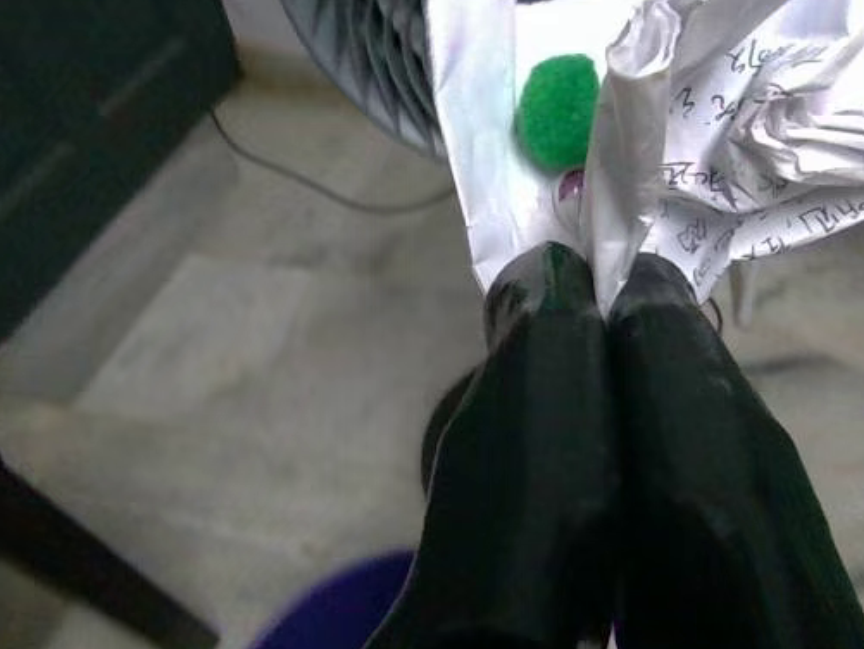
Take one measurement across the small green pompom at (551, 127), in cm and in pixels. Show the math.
Physical size ≈ 2.0 cm
Endpoints: (544, 171), (564, 56)
Size in pixels = √((564 - 544)² + (171 - 56)²) = 117 px
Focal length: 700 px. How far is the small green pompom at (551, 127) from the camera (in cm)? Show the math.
Depth = focal length × physical size / size in pixels = 700 × 2.0 / 117 = 12.0 cm
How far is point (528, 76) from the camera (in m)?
0.128
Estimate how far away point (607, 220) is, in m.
0.095
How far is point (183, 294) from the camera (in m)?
1.019
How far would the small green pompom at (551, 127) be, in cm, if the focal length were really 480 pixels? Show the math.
Depth = focal length × physical size / size in pixels = 480 × 2.0 / 117 = 8.2 cm
